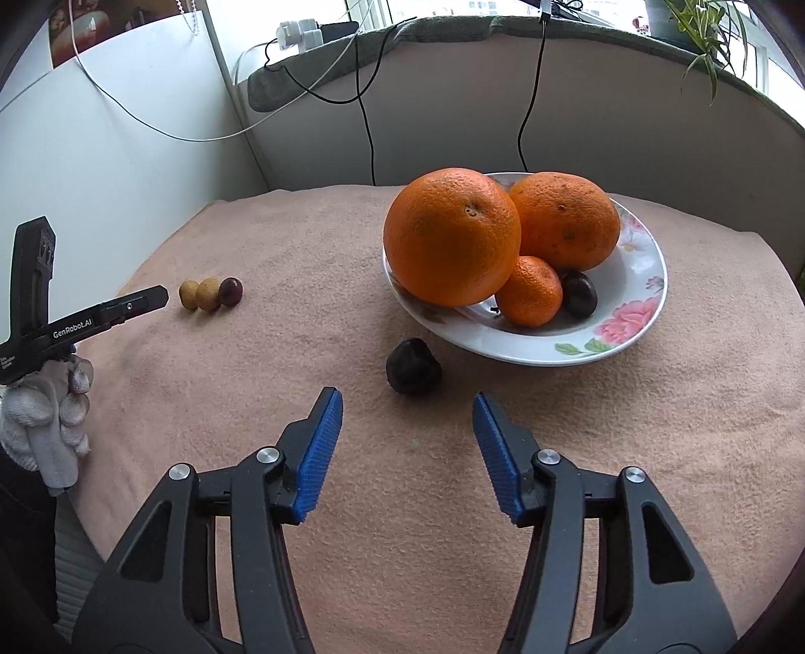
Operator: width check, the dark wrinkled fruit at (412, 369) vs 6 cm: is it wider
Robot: No
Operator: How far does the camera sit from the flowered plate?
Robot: 14.4 cm
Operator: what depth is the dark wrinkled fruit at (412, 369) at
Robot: 14.2 cm
